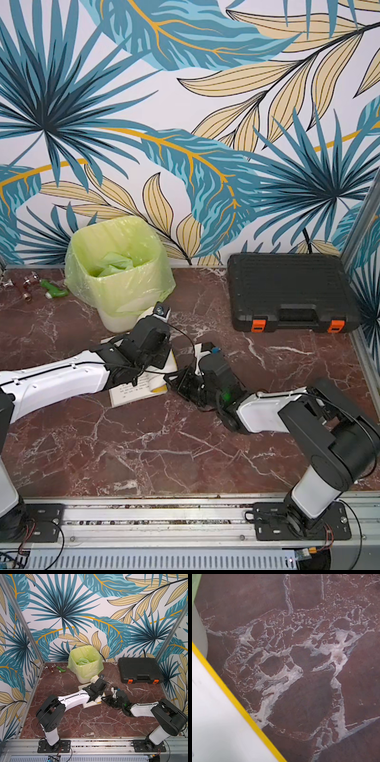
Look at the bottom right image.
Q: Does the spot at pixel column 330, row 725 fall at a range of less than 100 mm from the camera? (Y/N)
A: N
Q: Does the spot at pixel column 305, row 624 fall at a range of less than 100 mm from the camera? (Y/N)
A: N
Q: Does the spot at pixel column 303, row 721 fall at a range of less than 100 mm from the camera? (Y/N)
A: N
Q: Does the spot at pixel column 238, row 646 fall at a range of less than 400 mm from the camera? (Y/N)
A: Y
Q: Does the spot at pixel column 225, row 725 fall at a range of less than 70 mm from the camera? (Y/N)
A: N
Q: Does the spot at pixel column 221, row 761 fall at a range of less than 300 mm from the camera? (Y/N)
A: Y
